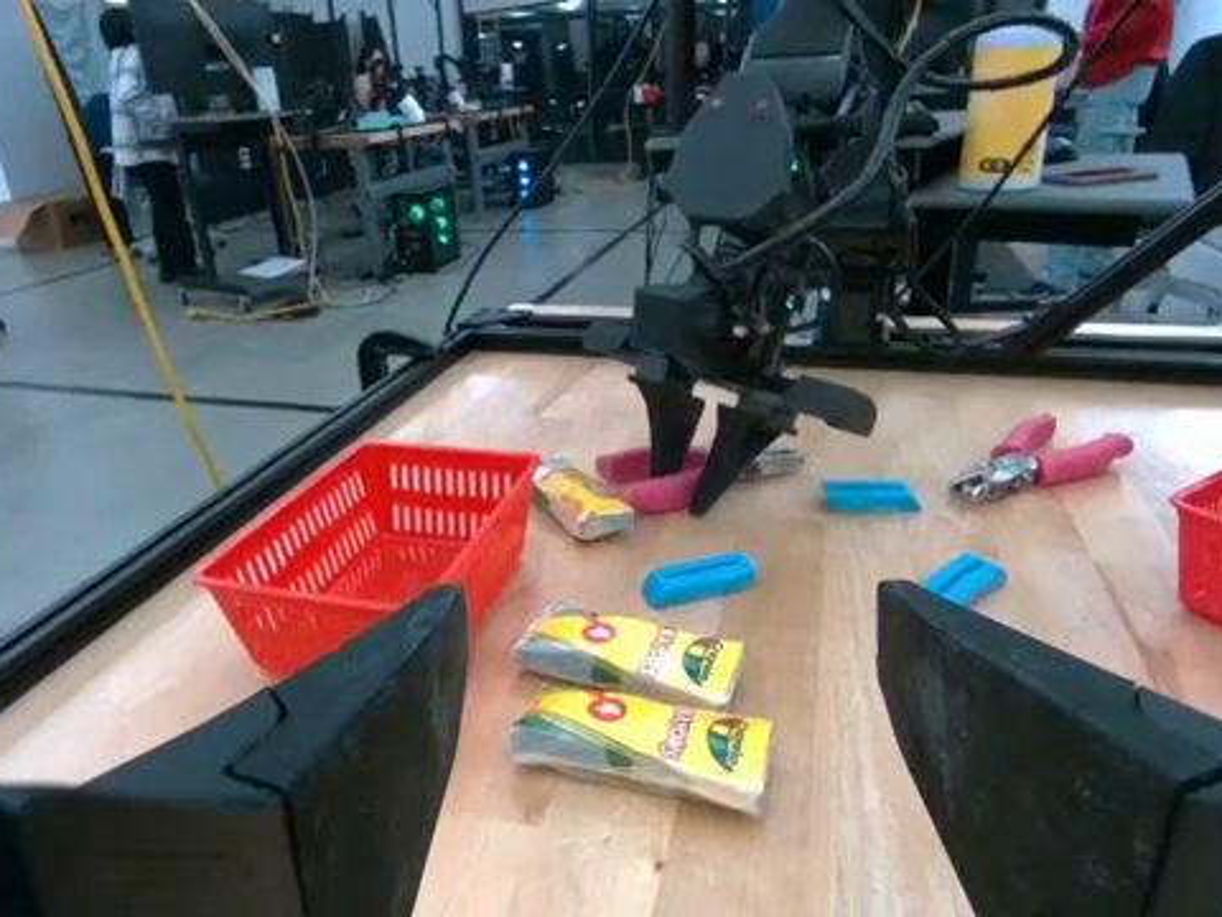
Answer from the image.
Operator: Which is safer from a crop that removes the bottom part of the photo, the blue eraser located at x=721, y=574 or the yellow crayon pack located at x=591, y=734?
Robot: The blue eraser
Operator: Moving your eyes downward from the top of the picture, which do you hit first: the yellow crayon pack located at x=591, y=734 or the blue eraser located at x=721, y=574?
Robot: The blue eraser
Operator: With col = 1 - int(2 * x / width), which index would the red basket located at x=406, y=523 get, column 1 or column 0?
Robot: Column 1
